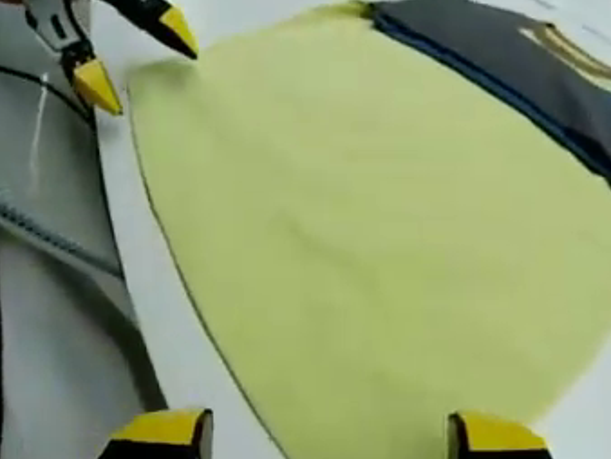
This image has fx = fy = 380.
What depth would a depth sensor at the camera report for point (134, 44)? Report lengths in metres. roughly 0.360 m
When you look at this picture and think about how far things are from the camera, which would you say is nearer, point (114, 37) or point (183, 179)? point (183, 179)
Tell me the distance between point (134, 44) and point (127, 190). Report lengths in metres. roughly 0.247 m
